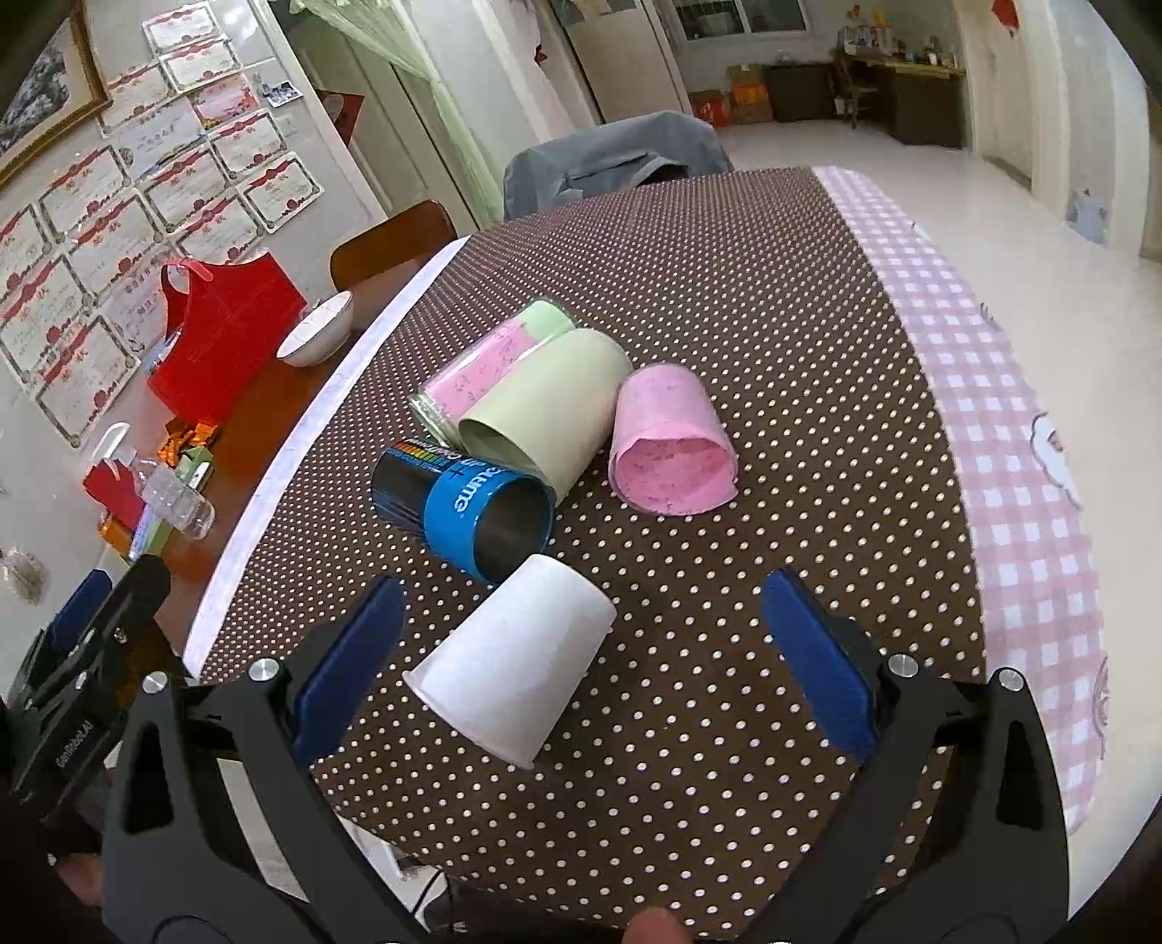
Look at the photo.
The pink cup located at (672, 457), as compared with the blue-black cup located at (486, 515), is found further to the right in the image.
Toward the white paper cup located at (506, 673), the blue-black cup located at (486, 515) must move in the image in this vertical direction: down.
the depth move for the pink cup located at (672, 457) to reach the white paper cup located at (506, 673), relative to the camera, is closer
The vertical direction in the picture that takes the white paper cup located at (506, 673) to the pink cup located at (672, 457) is up.
